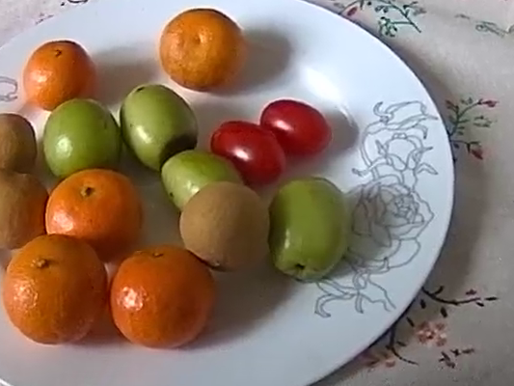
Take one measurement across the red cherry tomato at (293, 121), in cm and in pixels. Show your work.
Physical span ≈ 2.5 cm
Endpoints: (276, 101), (320, 152)
Apparent span = √((320 - 276)² + (152 - 101)²) = 67 px
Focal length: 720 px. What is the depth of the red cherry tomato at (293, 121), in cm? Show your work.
Distance from the camera = focal length · physical span / apparent span = 720 · 2.5 / 67 = 26.9 cm
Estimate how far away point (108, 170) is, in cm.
23.2
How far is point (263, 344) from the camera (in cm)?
21.6
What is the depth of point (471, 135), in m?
0.286
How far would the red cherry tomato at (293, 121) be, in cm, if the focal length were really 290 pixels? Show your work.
Distance from the camera = focal length · physical span / apparent span = 290 · 2.5 / 67 = 10.8 cm
